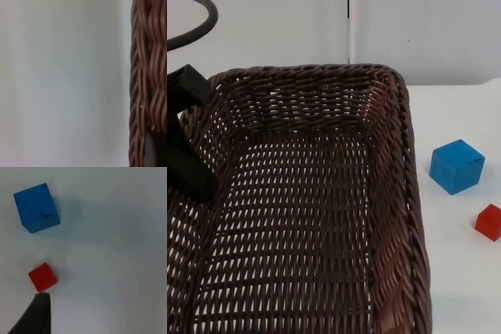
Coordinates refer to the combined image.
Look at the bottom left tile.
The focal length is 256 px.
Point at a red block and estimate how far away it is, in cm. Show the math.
Position in the image: (43, 277)
Endpoints: (36, 267), (49, 288)
Size in pixels = sqrt((49 - 36)^2 + (288 - 267)^2) = 25 px
Actual size ≈ 3.4 cm
Depth = focal length * actual size / size in pixels = 256 * 3.4 / 25 = 34.8 cm
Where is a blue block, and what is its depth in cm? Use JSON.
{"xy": [37, 208], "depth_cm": 35.3}
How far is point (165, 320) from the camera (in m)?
0.345
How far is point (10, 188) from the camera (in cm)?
42.2
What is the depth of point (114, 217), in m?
0.390
